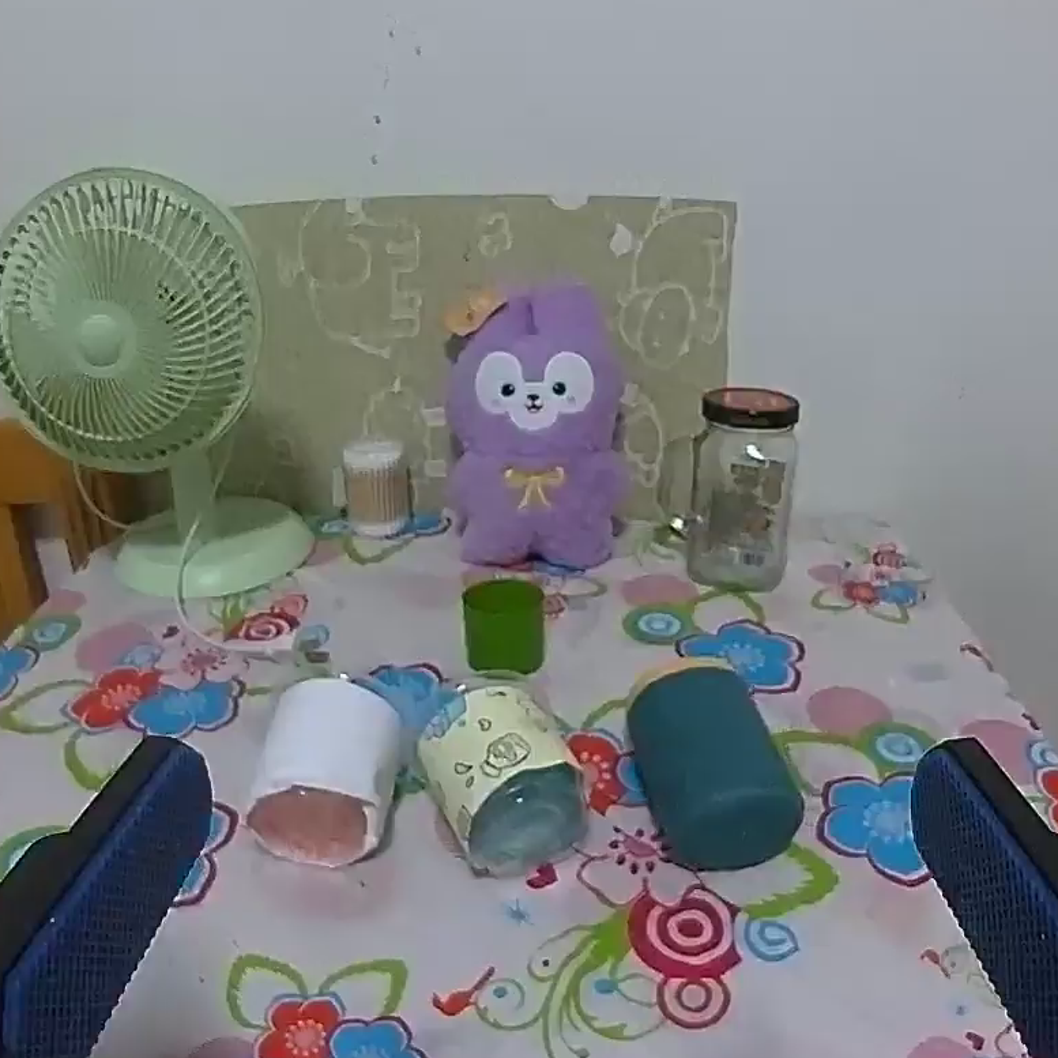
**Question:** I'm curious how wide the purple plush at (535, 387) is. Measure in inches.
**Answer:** 5.1 in or so.

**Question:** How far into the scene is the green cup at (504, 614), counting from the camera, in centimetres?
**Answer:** 50.1 cm from the camera.

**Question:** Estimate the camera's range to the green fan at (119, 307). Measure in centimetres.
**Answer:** Its depth is about 48.0 cm.

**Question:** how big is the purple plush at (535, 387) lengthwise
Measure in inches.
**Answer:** It's about 8.5 in long.

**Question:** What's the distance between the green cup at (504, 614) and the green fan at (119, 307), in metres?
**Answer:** I'd say 0.320 m.

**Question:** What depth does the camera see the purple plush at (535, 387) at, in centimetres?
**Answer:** Around 64.0 cm.

